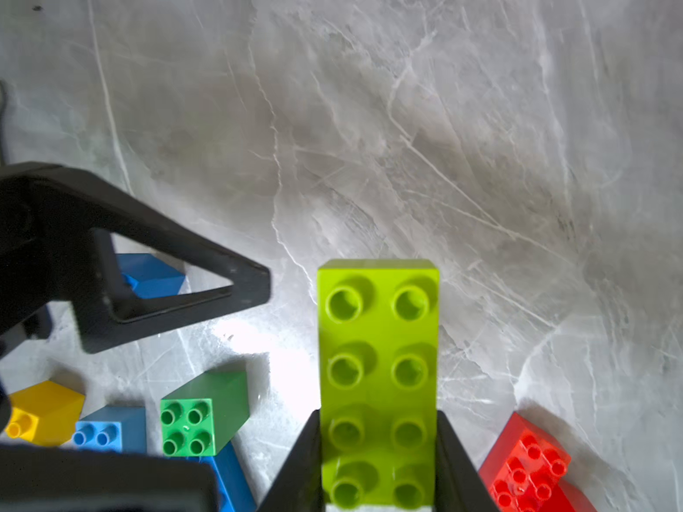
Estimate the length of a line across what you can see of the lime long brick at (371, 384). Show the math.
Real size ~ 3.0 cm
Edges: (320, 384), (436, 384)
Size in the image = 436 - 320 = 116 px
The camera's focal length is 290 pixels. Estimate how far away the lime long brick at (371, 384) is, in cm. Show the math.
Depth = focal length * real size / size in the image = 290 * 3.0 / 116 = 7.5 cm
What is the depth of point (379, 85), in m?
0.195
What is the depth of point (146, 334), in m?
0.122
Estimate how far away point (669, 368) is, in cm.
18.8
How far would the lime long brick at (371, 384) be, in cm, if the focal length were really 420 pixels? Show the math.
Depth = focal length * real size / size in the image = 420 * 3.0 / 116 = 10.9 cm
